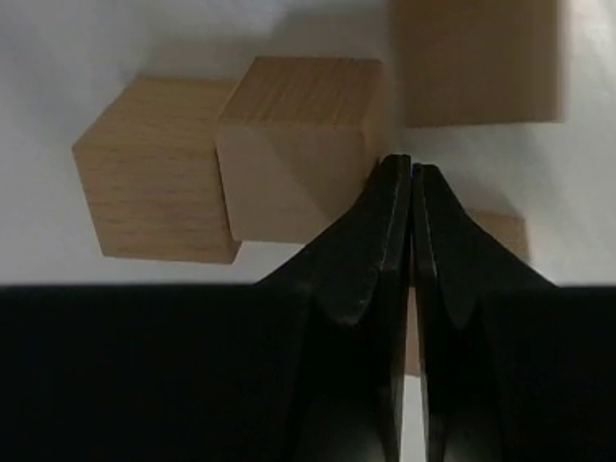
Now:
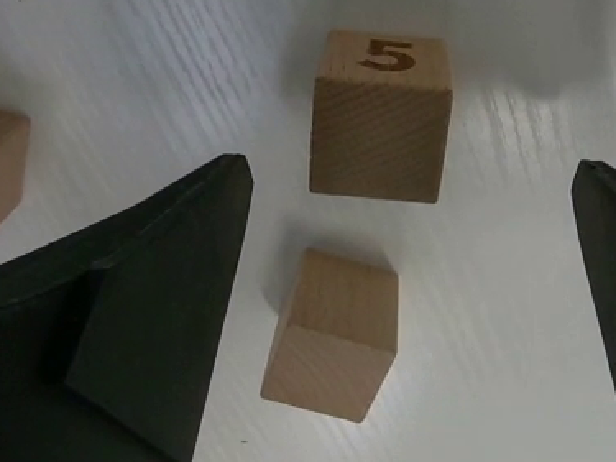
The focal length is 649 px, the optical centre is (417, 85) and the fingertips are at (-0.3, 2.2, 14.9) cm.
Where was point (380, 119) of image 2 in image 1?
[474, 19]
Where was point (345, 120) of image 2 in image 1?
[431, 27]
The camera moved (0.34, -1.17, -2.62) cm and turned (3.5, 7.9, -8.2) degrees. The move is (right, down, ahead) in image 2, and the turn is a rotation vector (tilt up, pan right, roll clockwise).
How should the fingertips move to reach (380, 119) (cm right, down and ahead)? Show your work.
Same point in image 1: (474, 19)
Lens distortion: small
Without the rotation = (474, 19) rotated by (-3.5, -7.9, 8.2) degrees = (391, 61)
Shift in y = 61 - 119 = -58 px
Pixels from centre = 61 - 85 = -24 px
Depth = (focal length * move down - pixels from centre * move ahead) / shift = (649 * (-1.17) - (-24) * (-2.62)) / (-58) = (-759.33 - 62.88) / (-58) = -822.21 / (-58) = 14.2 cm
Right of the camera = (x - centre x) * depth / focal length = (380 - 417) * 14.2 / 649 = -0.8 cm
Down from the camera = (y - centre y) * depth / focal length = (119 - 85) * 14.2 / 649 = 0.7 cm
From the fingertips = (right, down, depth) - fingertips = (-0.8, 0.7, 14.2) - (-0.3, 2.2, 14.9) = (-0.5, -1.5, -0.7) cm
Between the fingers? maybe
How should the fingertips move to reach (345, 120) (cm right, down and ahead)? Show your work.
Same point in image 1: (431, 27)
Lens distortion: small
Without the rotation = (431, 27) rotated by (-3.5, -7.9, 8.2) degrees = (347, 63)
Shift in y = 63 - 120 = -57 px
Pixels from centre = 63 - 85 = -22 px
Depth = (focal length * move down - pixels from centre * move ahead) / shift = (649 * (-1.17) - (-22) * (-2.62)) / (-57) = (-759.33 - 57.64) / (-57) = -816.97 / (-57) = 14.3 cm
Right of the camera = (x - centre x) * depth / focal length = (345 - 417) * 14.3 / 649 = -1.6 cm
Down from the camera = (y - centre y) * depth / focal length = (120 - 85) * 14.3 / 649 = 0.8 cm
From the fingertips = (right, down, depth) - fingertips = (-1.6, 0.8, 14.3) - (-0.3, 2.2, 14.9) = (-1.3, -1.4, -0.6) cm
Between the fingers? maybe
